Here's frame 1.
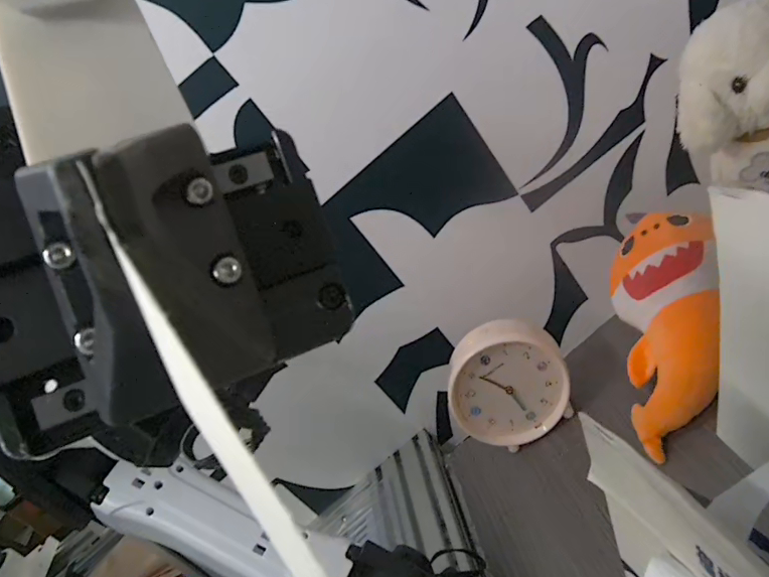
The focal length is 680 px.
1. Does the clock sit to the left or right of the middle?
Right
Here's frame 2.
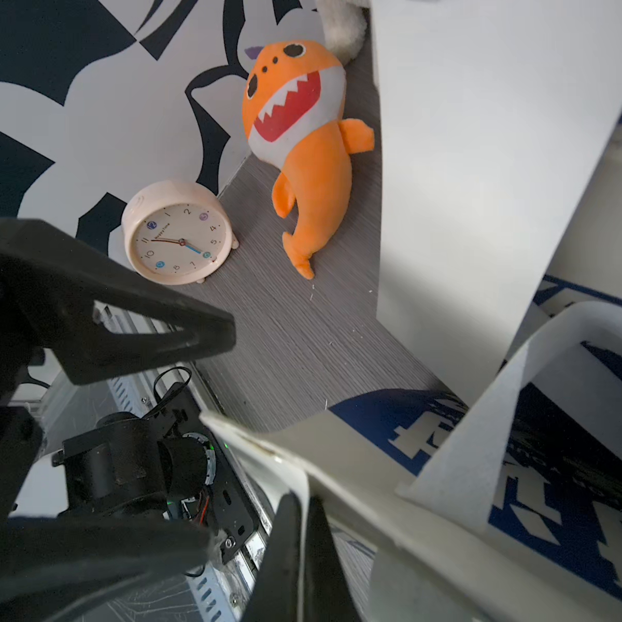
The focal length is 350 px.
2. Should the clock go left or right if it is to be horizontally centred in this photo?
Right
